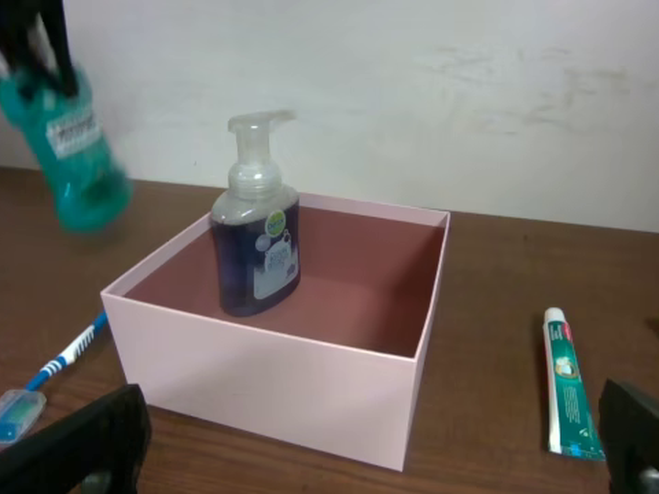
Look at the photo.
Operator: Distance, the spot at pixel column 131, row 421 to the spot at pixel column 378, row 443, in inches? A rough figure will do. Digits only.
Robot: 8
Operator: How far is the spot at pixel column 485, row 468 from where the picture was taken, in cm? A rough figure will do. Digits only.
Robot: 27
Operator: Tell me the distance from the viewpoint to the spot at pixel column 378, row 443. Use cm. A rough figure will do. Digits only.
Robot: 26
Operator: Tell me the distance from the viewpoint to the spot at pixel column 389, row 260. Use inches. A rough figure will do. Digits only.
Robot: 16
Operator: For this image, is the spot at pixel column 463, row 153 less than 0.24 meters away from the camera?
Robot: no
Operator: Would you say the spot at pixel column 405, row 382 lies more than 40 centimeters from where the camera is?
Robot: no
